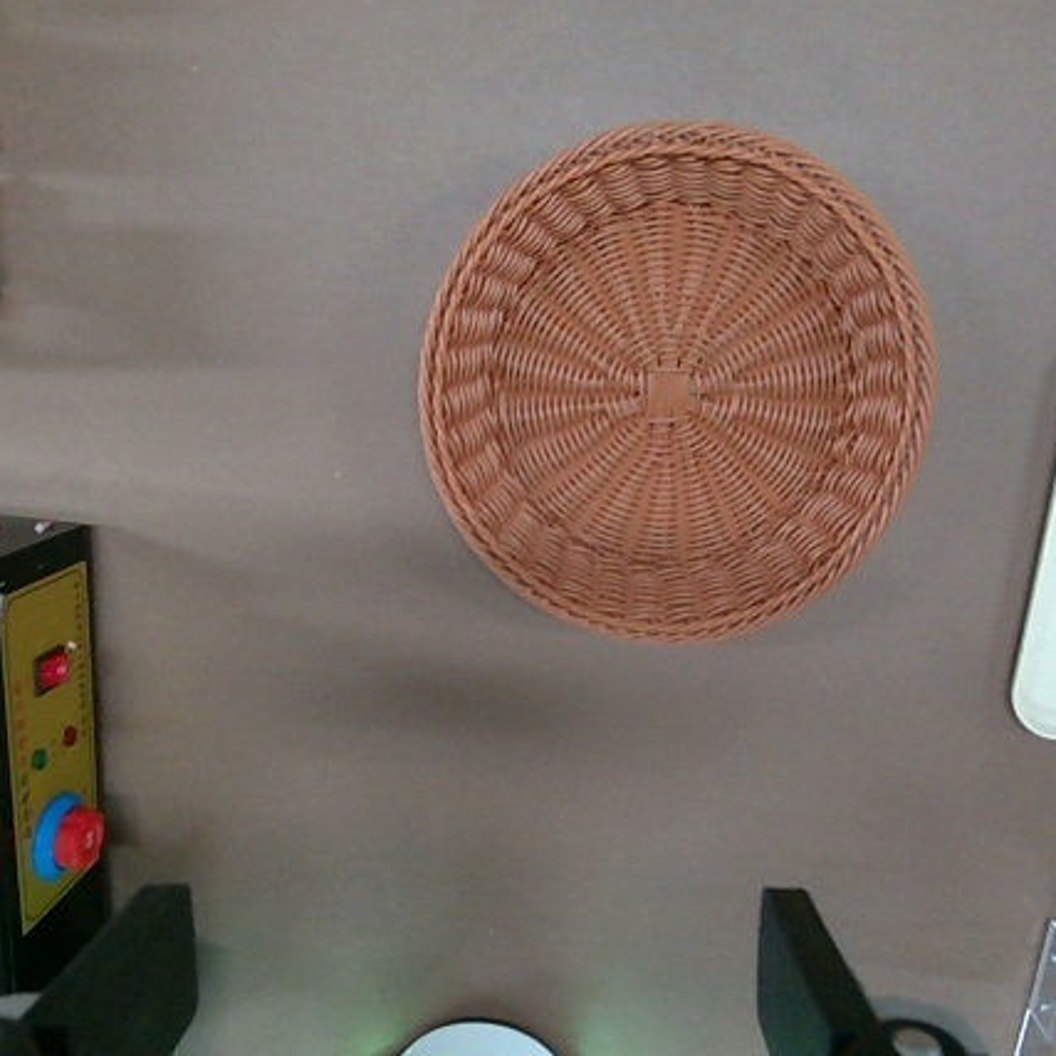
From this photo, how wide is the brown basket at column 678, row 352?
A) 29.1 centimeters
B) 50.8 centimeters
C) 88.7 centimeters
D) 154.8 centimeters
A
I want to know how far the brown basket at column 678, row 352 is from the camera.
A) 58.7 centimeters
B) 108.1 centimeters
A
